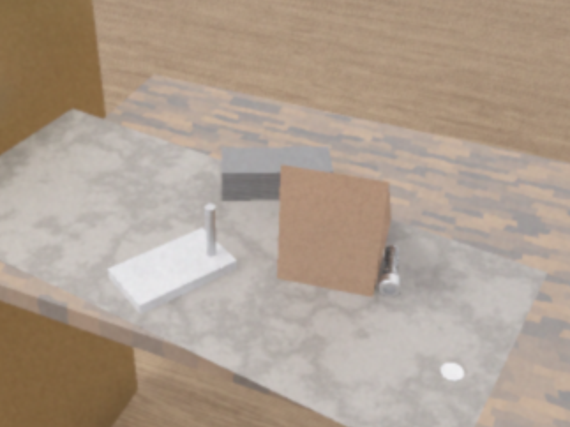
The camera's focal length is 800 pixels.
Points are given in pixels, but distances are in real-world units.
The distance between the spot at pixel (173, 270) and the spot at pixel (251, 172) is 17 cm.
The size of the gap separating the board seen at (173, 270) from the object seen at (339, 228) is 5 cm.
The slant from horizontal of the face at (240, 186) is 90 deg.
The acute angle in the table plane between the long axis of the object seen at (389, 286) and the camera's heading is 7 deg.
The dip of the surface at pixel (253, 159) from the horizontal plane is 0 deg.
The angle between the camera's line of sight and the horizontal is 37 deg.
